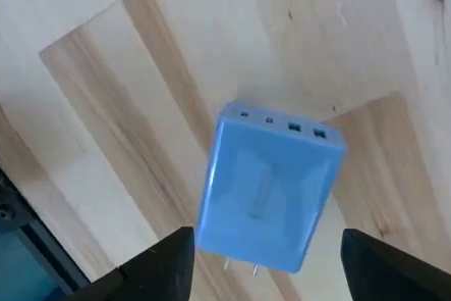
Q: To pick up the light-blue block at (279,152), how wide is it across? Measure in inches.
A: Approximately 1.6 in.
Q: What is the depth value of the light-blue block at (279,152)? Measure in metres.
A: The light-blue block at (279,152) sits about 0.108 m away.
